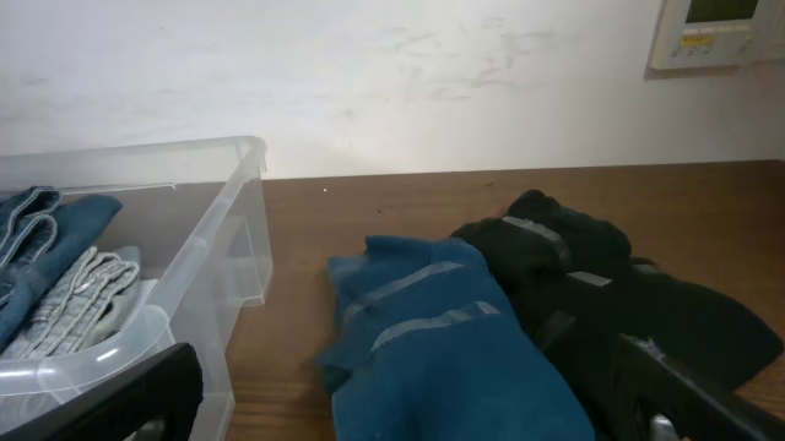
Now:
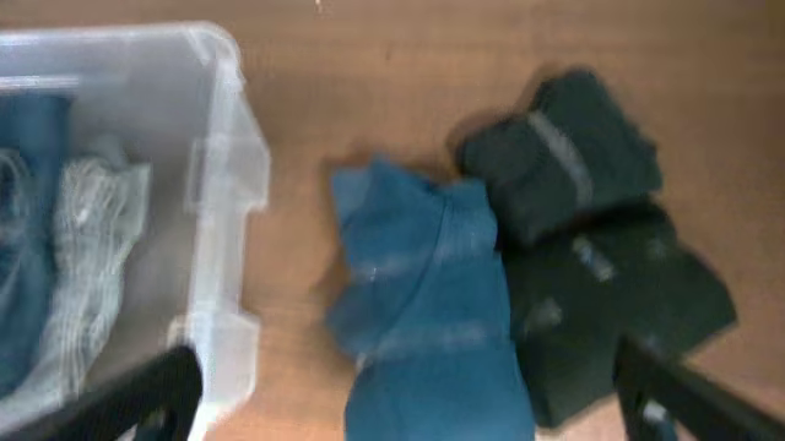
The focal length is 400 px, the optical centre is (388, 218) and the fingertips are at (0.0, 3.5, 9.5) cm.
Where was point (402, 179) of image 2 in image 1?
[398, 239]
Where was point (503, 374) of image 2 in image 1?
[519, 341]
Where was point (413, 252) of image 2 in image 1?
[408, 275]
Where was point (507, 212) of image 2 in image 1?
[496, 263]
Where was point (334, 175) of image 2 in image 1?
[333, 261]
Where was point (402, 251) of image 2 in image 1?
[397, 277]
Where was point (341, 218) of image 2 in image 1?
[340, 282]
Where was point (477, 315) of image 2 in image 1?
[476, 299]
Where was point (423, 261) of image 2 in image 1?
[418, 277]
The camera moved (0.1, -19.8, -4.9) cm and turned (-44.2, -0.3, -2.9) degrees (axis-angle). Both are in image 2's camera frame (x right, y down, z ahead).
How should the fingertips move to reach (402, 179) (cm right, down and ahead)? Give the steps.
In image 1: (398, 239)
Lens distortion: small
Without the rotation = (398, 239) rotated by (44.2, 0.3, 2.9) degrees = (412, -131)
Disparity in y = -131 − 179 = -310 px
Pixels from centre = -131 − 218 = -349 px
Depth = (focal length × move down − pixels from centre × move ahead) ÷ disparity = (400 × (-19.8) − (-349) × (-4.9)) ÷ (-310) = (-7920 − 1710.1) ÷ (-310) = -9630.1 ÷ (-310) = 31.1 cm
Right of the camera = (x − centre x) × depth ÷ focal length = (402 − 388) × 31.1 ÷ 400 = 1.1 cm
Down from the camera = (y − centre y) × depth ÷ focal length = (179 − 218) × 31.1 ÷ 400 = -3.0 cm
Offset = (right, down, depth) − fingertips = (1.1, -3.0, 31.1) − (0.0, 3.5, 9.5) = (1.1, -6.5, 21.6) cm
Between the fingers? no
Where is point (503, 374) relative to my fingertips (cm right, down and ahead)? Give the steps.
In image 1: (519, 341)
Lens distortion: small
Without the rotation = (519, 341) rotated by (44.2, 0.3, 2.9) degrees = (532, 21)
Disparity in y = 21 − 374 = -353 px
Pixels from centre = 21 − 218 = -197 px
Depth = (focal length × move down − pixels from centre × move ahead) ÷ disparity = (400 × (-19.8) − (-197) × (-4.9)) ÷ (-353) = (-7920 − 965.3) ÷ (-353) = -8885.3 ÷ (-353) = 25.2 cm
Right of the camera = (x − centre x) × depth ÷ focal length = (503 − 388) × 25.2 ÷ 400 = 7.2 cm
Down from the camera = (y − centre y) × depth ÷ focal length = (374 − 218) × 25.2 ÷ 400 = 9.8 cm
Offset = (right, down, depth) − fingertips = (7.2, 9.8, 25.2) − (0.0, 3.5, 9.5) = (7.2, 6.3, 15.7) cm
Between the fingers? no
